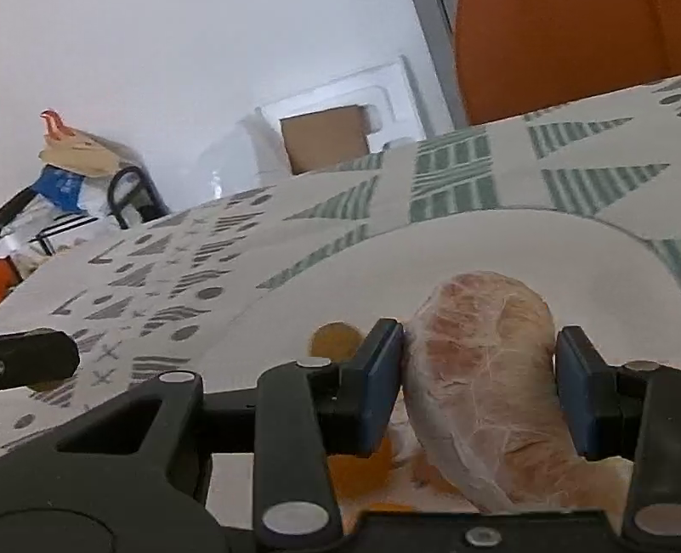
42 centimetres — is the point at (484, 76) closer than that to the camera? no
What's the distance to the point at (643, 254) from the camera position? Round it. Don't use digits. twenty-two centimetres
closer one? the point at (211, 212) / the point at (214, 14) the point at (211, 212)
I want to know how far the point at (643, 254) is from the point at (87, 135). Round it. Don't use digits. two hundred ten centimetres
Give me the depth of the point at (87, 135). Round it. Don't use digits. two hundred two centimetres
